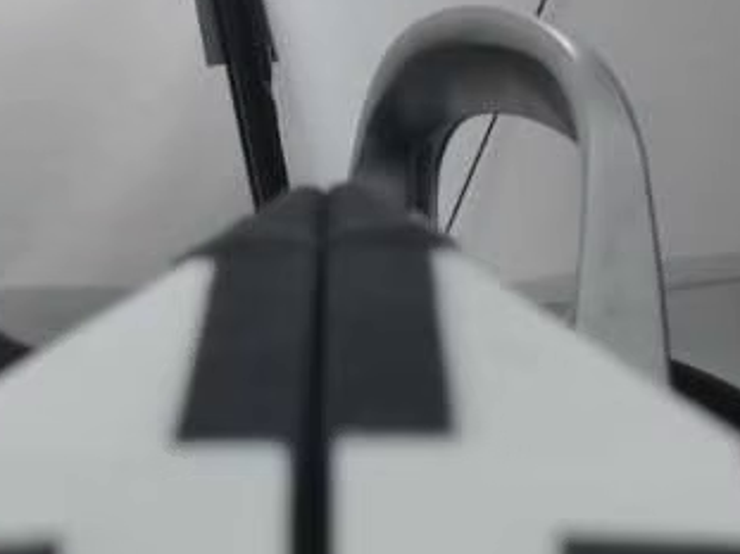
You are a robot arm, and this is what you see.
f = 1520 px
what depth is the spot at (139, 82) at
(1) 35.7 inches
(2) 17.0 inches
1
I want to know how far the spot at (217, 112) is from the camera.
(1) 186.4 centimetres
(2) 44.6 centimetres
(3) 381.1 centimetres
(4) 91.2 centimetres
4
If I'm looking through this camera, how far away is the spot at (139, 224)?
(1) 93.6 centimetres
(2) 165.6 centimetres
1
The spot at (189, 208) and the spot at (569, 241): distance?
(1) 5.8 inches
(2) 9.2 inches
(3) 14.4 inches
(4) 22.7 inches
3
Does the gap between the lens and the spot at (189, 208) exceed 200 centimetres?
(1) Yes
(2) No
2
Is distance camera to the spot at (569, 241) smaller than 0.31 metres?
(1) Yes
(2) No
2
